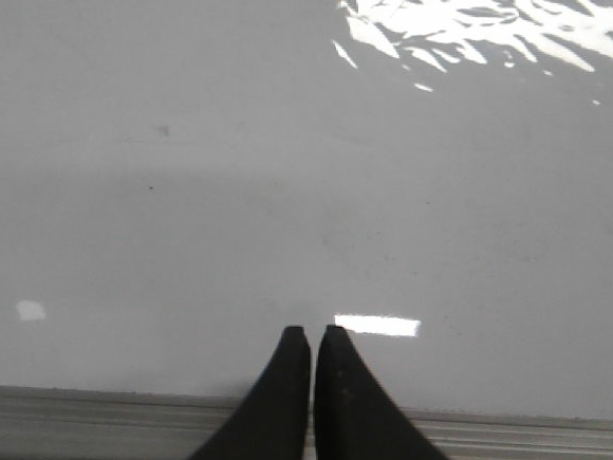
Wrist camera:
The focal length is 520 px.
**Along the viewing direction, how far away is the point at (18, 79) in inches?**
6 inches

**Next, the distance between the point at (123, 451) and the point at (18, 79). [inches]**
4 inches

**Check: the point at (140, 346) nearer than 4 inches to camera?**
nope

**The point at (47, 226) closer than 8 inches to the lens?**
yep

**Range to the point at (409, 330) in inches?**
6 inches

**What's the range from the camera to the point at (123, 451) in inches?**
6 inches

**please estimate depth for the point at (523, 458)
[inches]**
6 inches

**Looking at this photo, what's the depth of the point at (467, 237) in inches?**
6 inches

